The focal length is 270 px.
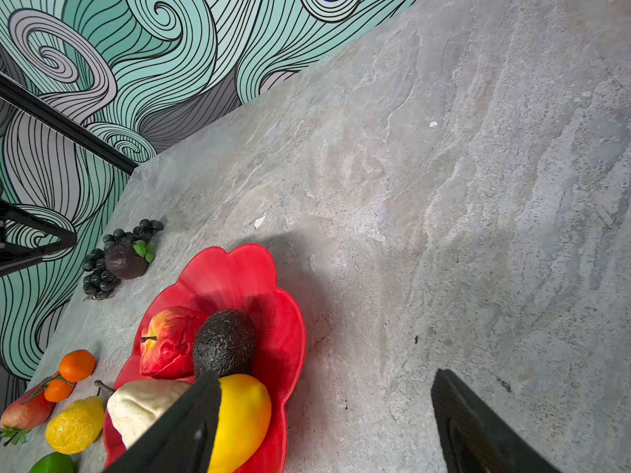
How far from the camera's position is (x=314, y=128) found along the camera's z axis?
40.5 cm

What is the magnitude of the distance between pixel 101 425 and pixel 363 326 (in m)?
0.381

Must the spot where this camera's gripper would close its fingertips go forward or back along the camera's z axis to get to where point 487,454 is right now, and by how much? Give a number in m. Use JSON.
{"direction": "back", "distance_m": 0.030}

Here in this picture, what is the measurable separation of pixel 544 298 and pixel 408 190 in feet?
0.452

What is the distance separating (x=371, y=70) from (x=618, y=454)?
428 millimetres

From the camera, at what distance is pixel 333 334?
24.7 cm

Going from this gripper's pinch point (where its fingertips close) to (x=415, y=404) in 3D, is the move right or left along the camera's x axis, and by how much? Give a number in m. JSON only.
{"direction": "right", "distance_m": 0.070}

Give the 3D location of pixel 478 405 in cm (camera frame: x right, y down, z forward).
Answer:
(4.7, 4.6, 7.5)

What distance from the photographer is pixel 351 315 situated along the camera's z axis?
0.245 m

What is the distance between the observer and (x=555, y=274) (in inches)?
7.00

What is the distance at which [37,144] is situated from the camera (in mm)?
668

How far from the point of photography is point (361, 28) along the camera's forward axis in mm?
455

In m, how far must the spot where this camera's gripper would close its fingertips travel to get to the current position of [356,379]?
0.143

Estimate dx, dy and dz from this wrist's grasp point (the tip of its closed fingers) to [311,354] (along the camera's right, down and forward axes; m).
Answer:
(-0.005, 0.054, 0.155)

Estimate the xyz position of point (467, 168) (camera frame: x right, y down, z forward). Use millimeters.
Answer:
(144, -60, 244)

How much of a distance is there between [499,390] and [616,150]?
0.186m

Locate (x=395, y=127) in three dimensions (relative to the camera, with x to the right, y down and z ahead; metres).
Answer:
(0.097, -0.123, 0.315)

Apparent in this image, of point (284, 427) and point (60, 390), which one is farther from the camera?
point (60, 390)

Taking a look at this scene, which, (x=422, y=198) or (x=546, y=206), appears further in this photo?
(x=422, y=198)

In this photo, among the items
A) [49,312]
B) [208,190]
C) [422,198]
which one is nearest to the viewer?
[422,198]

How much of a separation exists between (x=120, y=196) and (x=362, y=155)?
31.22 inches

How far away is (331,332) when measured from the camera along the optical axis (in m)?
0.249

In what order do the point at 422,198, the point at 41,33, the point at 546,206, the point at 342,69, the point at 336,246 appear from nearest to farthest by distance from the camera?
the point at 546,206, the point at 422,198, the point at 336,246, the point at 342,69, the point at 41,33

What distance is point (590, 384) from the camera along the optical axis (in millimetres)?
149

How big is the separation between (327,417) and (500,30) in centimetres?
41.7

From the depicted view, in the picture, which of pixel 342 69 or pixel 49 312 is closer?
pixel 342 69

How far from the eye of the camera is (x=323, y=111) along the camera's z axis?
0.410 metres
